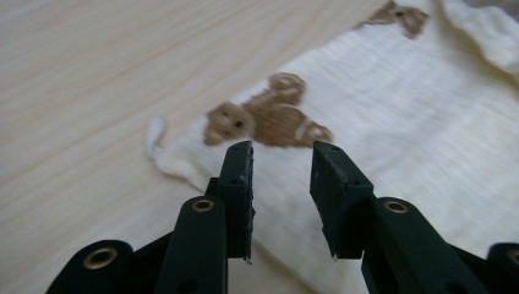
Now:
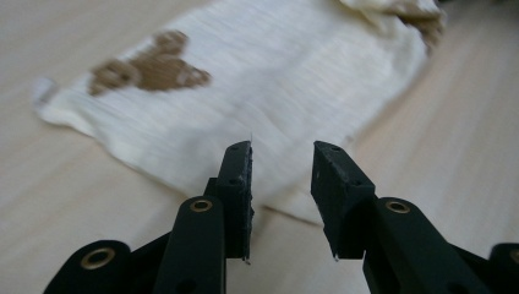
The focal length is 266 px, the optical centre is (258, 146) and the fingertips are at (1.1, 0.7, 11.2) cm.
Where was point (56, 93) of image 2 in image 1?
[172, 139]
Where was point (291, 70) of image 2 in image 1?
[429, 141]
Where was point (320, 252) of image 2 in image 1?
out of view
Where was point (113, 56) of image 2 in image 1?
[226, 99]
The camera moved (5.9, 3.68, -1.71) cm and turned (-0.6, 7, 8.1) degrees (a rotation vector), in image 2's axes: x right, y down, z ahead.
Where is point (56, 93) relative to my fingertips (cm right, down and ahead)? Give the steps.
Match in image 1: (172, 139)
Lens distortion: small
Without the rotation = (172, 139) rotated by (0.6, -7, -8.1) degrees = (134, 151)
Shift in x = 134 - 56 = 78 px
Pixels from centre = 134 - 258 = -124 px
Depth = (focal length * move right - pixels from centre * move ahead) / shift = (266 * 5.9 - (-124) * (-1.71)) / 78 = (1569.4 - 212.04) / 78 = 1357.36 / 78 = 17.4 cm
Right of the camera = (x - centre x) * depth / focal length = (56 - 258) * 17.4 / 266 = -13.2 cm
Down from the camera = (y - centre y) * depth / focal length = (93 - 146) * 17.4 / 266 = -3.5 cm
Offset = (right, down, depth) - fingertips = (-13.2, -3.5, 17.4) - (1.1, 0.7, 11.2) = (-14.3, -4.2, 6.2) cm
Between the fingers? no
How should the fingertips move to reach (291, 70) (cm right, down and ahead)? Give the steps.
Match in image 1: (429, 141)
Lens distortion: small
Without the rotation = (429, 141) rotated by (0.6, -7, -8.1) degrees = (384, 118)
Shift in x = 384 - 291 = 93 px
Pixels from centre = 384 - 258 = 126 px
Depth = (focal length * move right - pixels from centre * move ahead) / shift = (266 * 5.9 - 126 * (-1.71)) / 93 = (1569.4 - (-215.46)) / 93 = 1784.86 / 93 = 19.2 cm
Right of the camera = (x - centre x) * depth / focal length = (291 - 258) * 19.2 / 266 = 2.4 cm
Down from the camera = (y - centre y) * depth / focal length = (70 - 146) * 19.2 / 266 = -5.5 cm
Offset = (right, down, depth) - fingertips = (2.4, -5.5, 19.2) - (1.1, 0.7, 11.2) = (1.3, -6.2, 8.0) cm
Between the fingers? no
